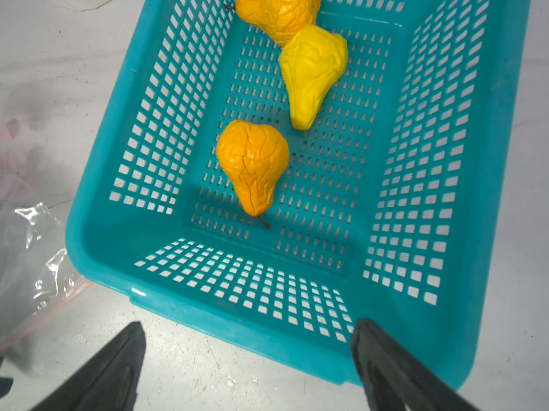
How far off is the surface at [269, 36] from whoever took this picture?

28.4 cm

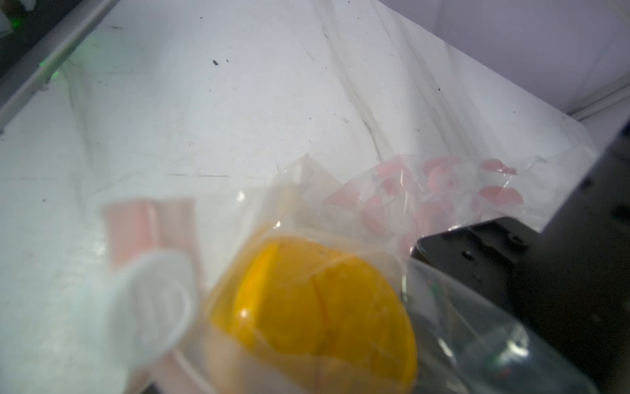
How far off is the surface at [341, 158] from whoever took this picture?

16.7 cm

